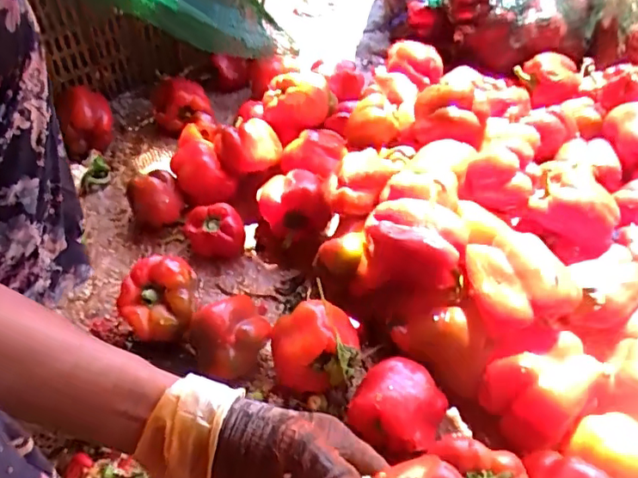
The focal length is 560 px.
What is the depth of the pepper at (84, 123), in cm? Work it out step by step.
Endpoints: (78, 84), (78, 161)
Actual size: about 13.0 cm
Apparent size = 161 - 84 = 77 px
Distance from the camera = focal length * actual size / apparent size = 560 * 13.0 / 77 = 94.5 cm
